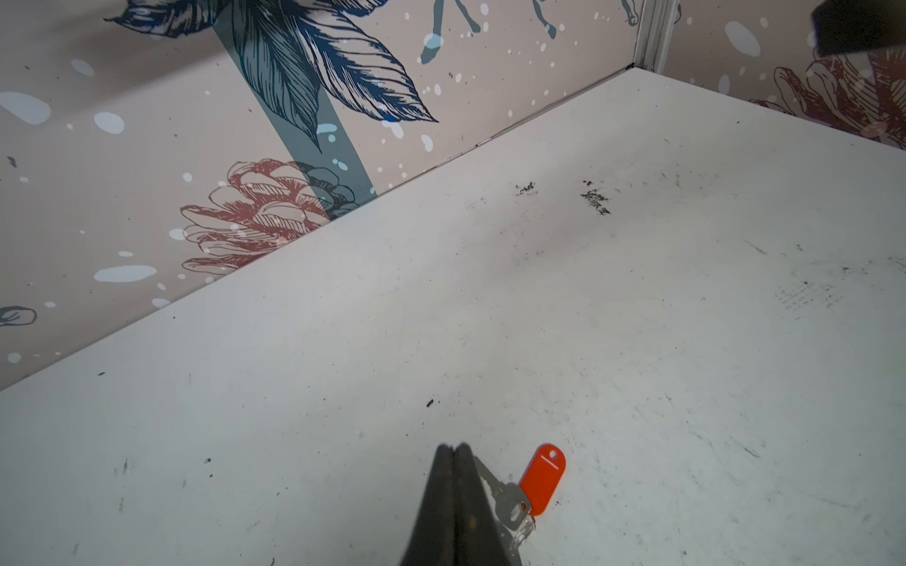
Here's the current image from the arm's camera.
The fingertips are 18.4 centimetres off the table.
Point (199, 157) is 13.5 centimetres above the table.
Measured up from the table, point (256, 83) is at 18.1 centimetres.
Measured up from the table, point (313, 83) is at 15.7 centimetres.
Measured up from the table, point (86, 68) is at 24.6 centimetres.
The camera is 28.6 centimetres above the table.
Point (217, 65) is 21.0 centimetres above the table.
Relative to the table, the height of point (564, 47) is 6.4 centimetres.
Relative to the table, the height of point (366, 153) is 4.8 centimetres.
